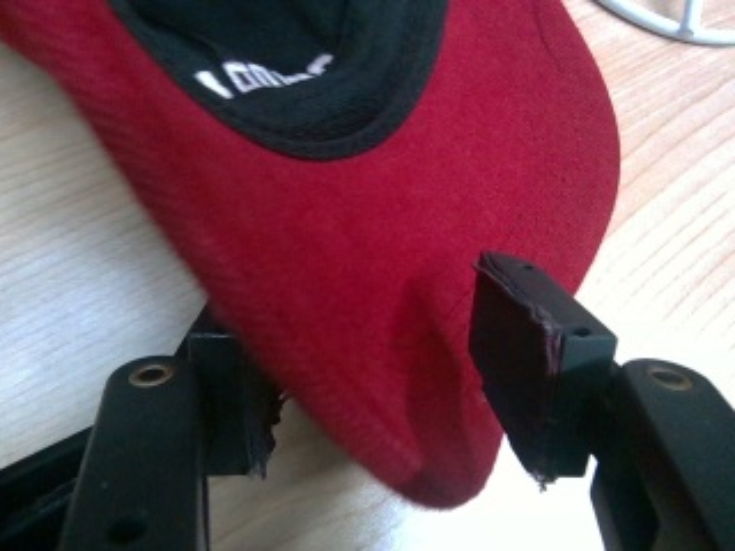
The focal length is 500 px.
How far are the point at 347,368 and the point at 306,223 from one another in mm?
40

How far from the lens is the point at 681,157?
0.616 ft

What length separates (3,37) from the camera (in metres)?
0.143

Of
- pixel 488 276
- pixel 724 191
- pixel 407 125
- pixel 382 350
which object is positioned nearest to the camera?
pixel 488 276

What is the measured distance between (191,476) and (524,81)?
0.574 ft

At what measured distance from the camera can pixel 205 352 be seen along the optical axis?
0.074 meters

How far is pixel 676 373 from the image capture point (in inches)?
2.84

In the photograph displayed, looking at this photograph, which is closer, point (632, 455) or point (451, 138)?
point (632, 455)

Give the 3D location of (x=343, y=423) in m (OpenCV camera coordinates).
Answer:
(-0.005, 0.030, 0.100)

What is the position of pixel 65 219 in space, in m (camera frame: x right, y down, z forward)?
(-0.084, -0.016, 0.132)

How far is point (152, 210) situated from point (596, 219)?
13.7 centimetres

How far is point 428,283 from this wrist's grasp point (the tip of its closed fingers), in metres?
0.027

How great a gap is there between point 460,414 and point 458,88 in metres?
0.110

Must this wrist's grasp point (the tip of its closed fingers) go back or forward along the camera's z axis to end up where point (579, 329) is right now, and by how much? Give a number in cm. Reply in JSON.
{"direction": "back", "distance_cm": 3.5}

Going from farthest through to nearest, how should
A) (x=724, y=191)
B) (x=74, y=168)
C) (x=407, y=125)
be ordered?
(x=724, y=191), (x=407, y=125), (x=74, y=168)

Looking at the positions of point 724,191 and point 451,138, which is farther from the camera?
point 724,191

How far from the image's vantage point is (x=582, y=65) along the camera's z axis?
19.2 cm

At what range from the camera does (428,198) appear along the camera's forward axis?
5.91 inches

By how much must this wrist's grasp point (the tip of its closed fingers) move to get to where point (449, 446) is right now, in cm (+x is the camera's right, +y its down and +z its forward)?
(1.6, 3.7, 0.3)

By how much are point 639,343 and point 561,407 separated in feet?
0.316

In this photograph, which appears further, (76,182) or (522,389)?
(76,182)

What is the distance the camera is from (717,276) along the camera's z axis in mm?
173

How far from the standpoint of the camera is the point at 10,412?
11.4cm

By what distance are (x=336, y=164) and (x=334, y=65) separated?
1.65 inches

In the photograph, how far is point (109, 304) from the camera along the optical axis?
128mm

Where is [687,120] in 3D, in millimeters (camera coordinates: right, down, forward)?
(120, -58, 195)

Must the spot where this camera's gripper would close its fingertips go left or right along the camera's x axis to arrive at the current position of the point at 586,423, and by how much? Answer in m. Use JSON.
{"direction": "right", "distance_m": 0.032}
